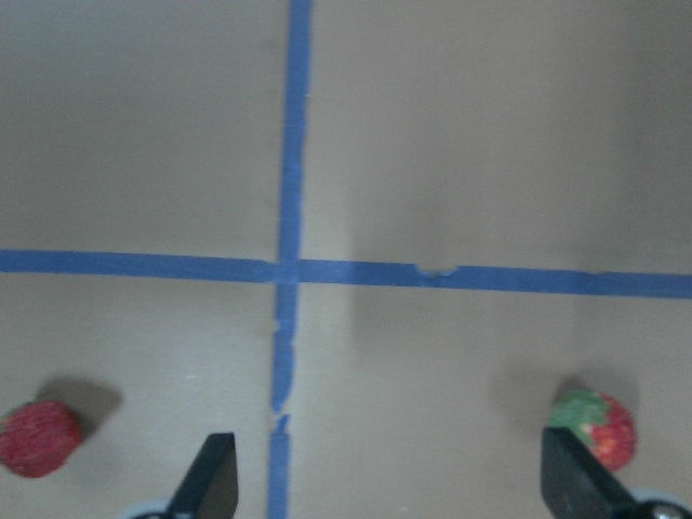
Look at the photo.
camera-to-red strawberry @ (39, 433) distance: 0.202 m
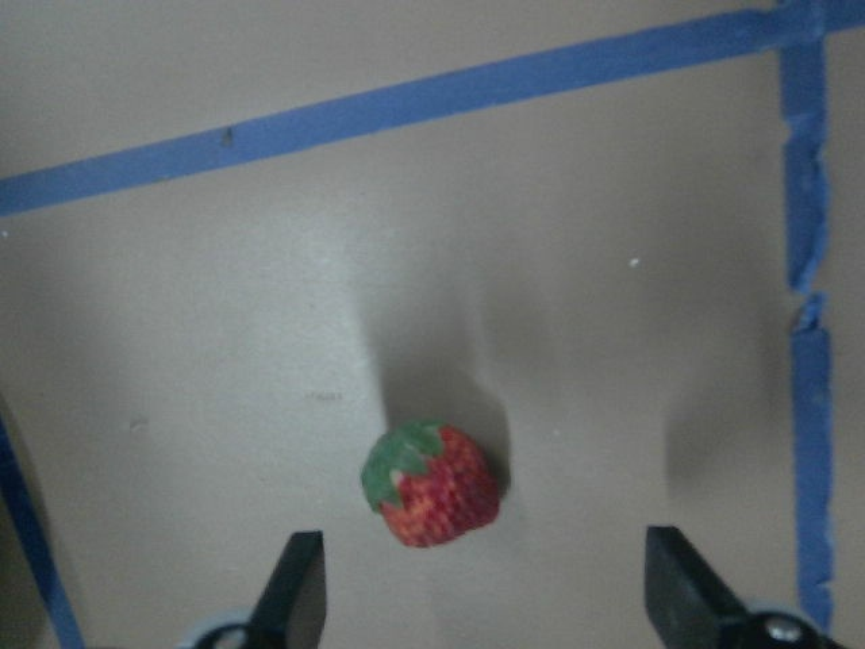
camera-to-red strawberry @ (427, 480) distance: 0.162 m
